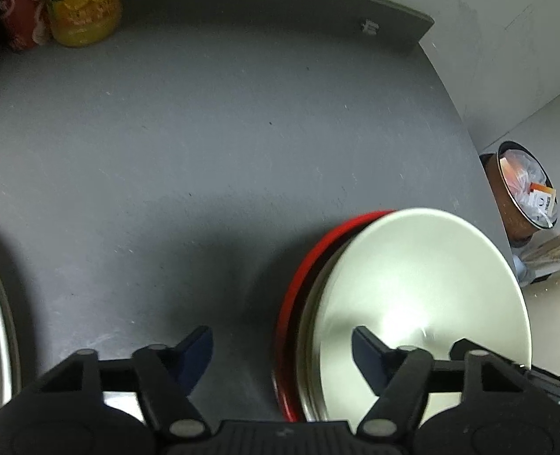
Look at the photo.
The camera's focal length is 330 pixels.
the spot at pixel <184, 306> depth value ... 204 millimeters
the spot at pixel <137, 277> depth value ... 201 millimeters
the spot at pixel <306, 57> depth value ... 320 millimeters
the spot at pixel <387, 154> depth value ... 301 millimeters
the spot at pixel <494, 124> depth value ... 717 millimeters
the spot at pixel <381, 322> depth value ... 195 millimeters
